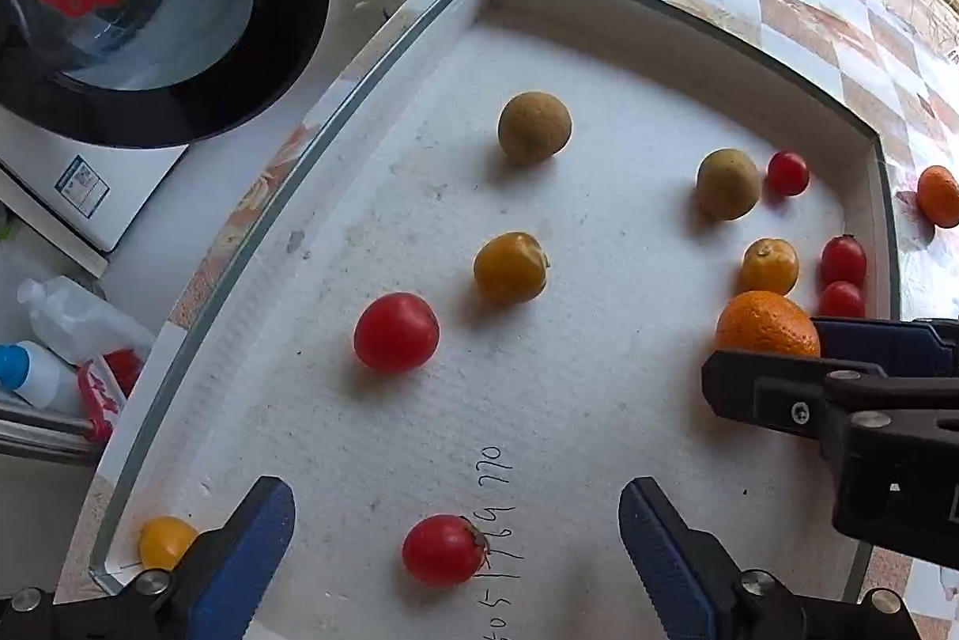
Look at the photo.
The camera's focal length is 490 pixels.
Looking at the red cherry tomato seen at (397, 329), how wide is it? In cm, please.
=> 2.4 cm.
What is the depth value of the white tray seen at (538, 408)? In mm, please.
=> 144 mm.
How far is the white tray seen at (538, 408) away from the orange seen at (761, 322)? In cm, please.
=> 7.4 cm.
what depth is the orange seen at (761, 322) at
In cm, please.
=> 12.6 cm.
